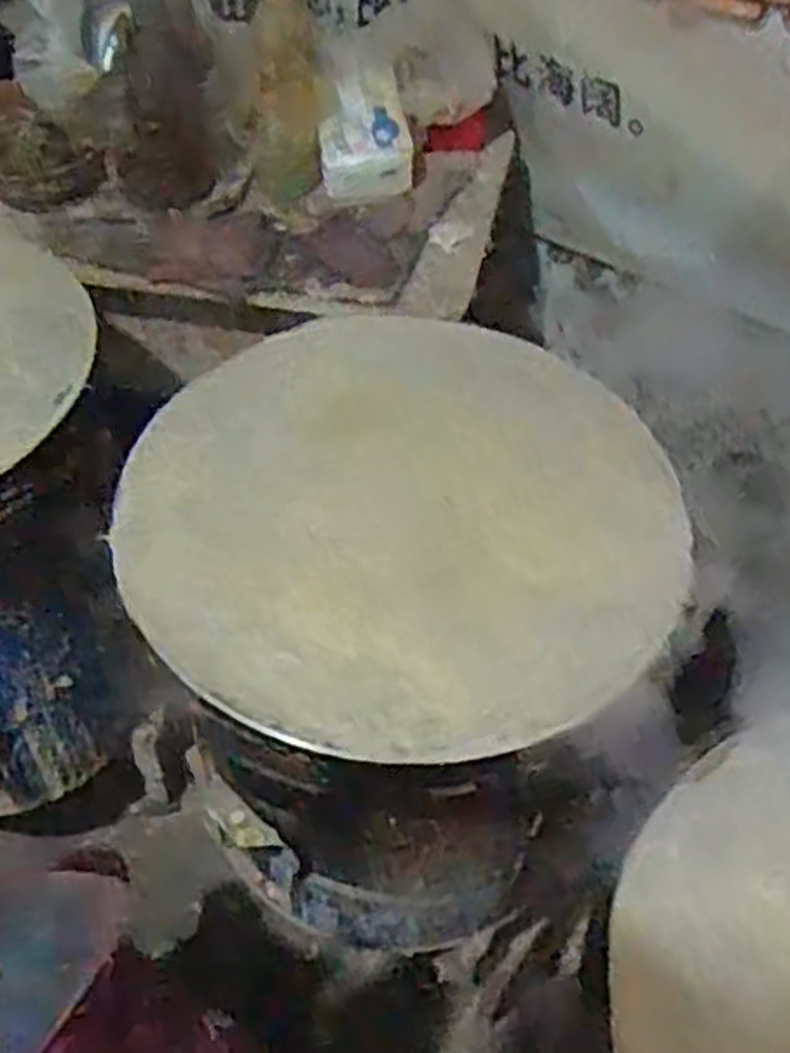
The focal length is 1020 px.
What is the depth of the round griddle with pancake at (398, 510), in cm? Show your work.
Opposite edges: (108, 539), (693, 539)
Physical span ≈ 40.9 cm
Apparent span = 693 − 108 = 585 px
Distance = focal length × physical span ÷ apparent span = 1020 × 40.9 ÷ 585 = 71.3 cm
